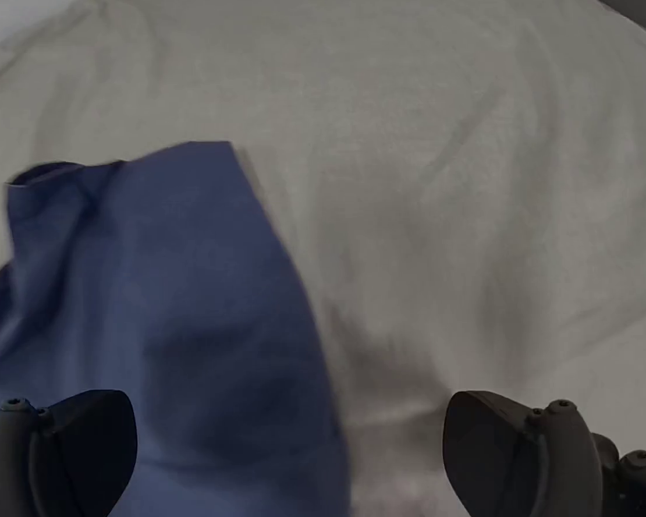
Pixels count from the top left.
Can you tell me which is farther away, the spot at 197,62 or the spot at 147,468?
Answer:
The spot at 197,62
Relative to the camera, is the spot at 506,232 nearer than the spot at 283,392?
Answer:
No
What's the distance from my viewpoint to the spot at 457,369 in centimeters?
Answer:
11.3 centimeters
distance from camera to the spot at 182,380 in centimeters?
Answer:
11.4 centimeters
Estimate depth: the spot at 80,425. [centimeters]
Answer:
8.7 centimeters
